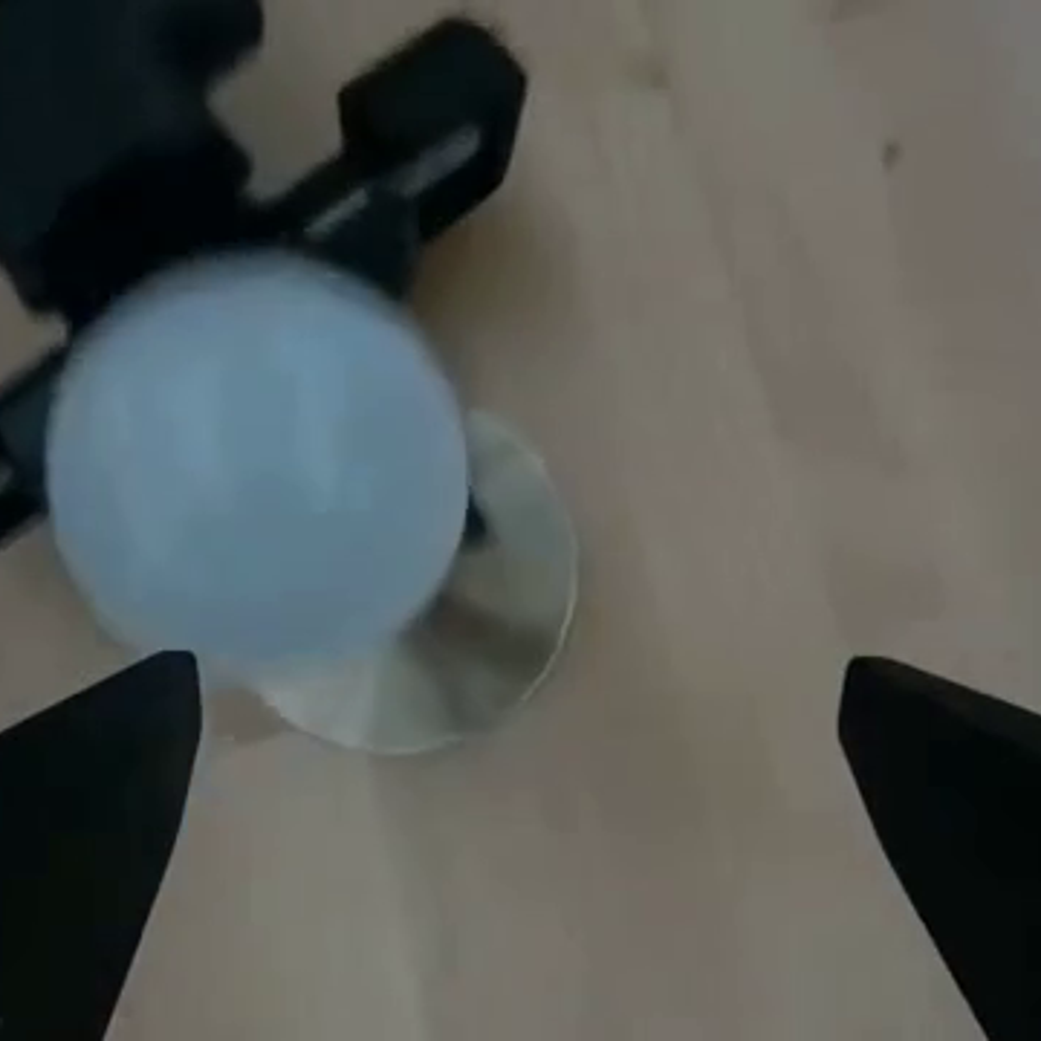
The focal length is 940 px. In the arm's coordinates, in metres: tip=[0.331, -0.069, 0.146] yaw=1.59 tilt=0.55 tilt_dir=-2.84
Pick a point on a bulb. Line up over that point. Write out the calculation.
Bulb: pixel (255, 438)
Where the gripper would land: (557, 683)
Offset right in the picture ≈ -0.037 m
Offset up in the picture ≈ 0.034 m
Picture right, in the arm's axes = (cos(yaw), sin(yaw)) = (cos(1.59), sin(1.59)) = (-0.019, 1.000)
Picture up, in the arm's axes = (-sin(yaw), cos(yaw)) = (-1.000, -0.019)
Move = offset right × picture right + offset up × picture up = -0.037 × (-0.019, 1.000) + 0.034 × (-1.000, -0.019) = (-0.033, -0.038) m
Goal = tip + move = (0.331, -0.069) + (-0.033, -0.038) = (0.298, -0.107) m
Distance to move = √((-0.033)² + (-0.038)²) = 0.050 m
Lined up to begin with (within 0.02 m)? 0.050 ≥ 0.02, so no
